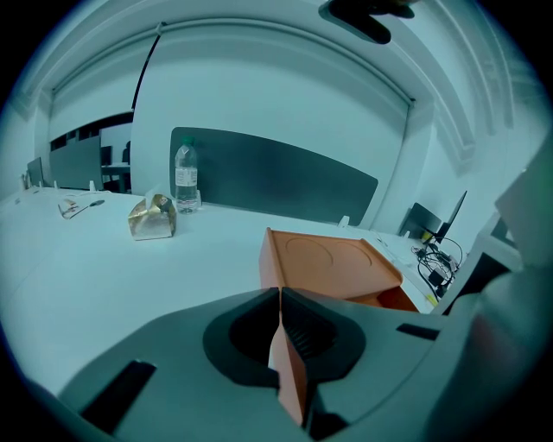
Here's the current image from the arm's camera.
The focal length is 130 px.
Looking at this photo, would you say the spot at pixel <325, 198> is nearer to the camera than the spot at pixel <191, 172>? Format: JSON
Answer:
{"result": false}
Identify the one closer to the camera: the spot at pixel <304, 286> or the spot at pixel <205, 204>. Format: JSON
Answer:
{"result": "spot at pixel <304, 286>"}
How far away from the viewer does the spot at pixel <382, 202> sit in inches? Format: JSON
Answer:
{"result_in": 33.8}
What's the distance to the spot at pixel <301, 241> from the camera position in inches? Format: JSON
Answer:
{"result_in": 9.7}
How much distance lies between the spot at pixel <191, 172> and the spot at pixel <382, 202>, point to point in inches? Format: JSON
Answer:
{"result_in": 47.2}
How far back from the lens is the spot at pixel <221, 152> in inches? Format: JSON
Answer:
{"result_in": 14.6}
